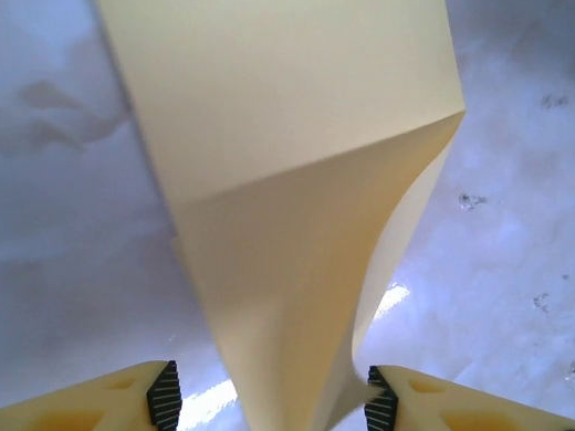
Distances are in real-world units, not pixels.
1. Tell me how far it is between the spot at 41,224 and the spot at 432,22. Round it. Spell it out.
Fourteen centimetres
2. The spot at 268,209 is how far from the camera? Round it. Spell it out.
Fourteen centimetres
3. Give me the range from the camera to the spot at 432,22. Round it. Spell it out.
Fifteen centimetres
